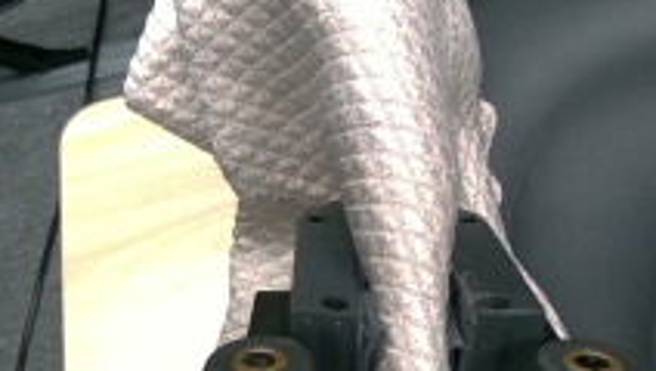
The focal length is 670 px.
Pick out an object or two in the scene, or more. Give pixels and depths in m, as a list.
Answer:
- white cloth (338,88): 0.095 m

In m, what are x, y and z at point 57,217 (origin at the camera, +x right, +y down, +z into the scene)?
(-0.448, 0.055, 1.105)

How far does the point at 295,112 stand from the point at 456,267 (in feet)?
0.139

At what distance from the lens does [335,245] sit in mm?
96

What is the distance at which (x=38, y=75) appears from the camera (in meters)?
1.266

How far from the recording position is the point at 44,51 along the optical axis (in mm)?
1247

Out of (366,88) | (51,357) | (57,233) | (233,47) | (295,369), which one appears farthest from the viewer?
(57,233)

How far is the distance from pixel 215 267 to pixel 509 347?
0.272 meters

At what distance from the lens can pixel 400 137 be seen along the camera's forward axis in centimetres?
9.1

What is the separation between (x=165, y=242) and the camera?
0.351m

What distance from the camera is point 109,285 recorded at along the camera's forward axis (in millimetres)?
342

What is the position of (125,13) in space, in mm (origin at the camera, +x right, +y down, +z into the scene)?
(-395, -334, 1324)

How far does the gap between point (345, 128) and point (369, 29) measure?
0.014m

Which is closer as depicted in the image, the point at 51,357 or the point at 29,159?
the point at 51,357

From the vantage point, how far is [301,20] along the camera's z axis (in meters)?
0.101

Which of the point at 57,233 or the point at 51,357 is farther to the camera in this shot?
the point at 57,233

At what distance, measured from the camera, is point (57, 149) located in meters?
1.178
